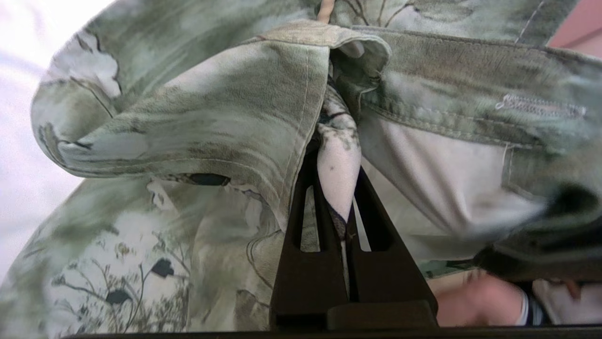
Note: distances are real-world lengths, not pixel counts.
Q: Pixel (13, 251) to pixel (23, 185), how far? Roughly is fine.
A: 72mm.
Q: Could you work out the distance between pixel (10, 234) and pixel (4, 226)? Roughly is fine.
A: 10mm.
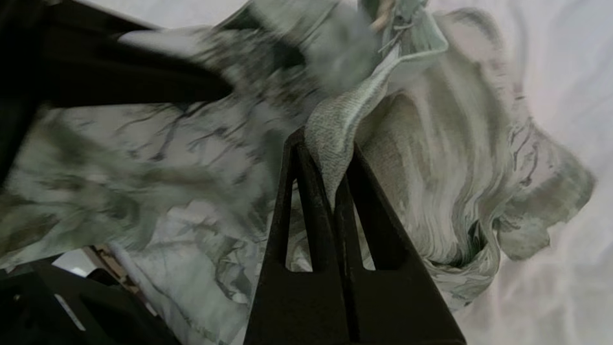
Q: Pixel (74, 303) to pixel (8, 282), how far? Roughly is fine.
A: 58mm.
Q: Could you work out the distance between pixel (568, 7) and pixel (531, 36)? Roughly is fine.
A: 47mm.
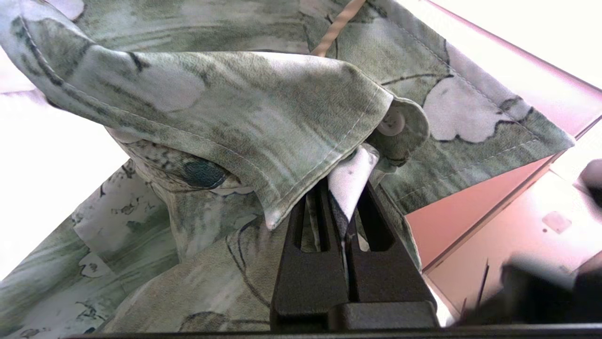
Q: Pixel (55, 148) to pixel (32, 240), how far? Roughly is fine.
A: 236mm.
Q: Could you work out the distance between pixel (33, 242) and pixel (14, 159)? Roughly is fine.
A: 181mm.
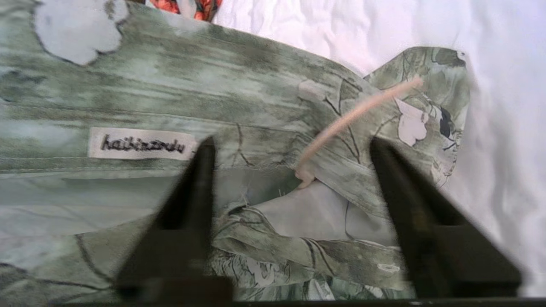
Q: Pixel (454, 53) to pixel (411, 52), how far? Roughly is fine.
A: 44mm.
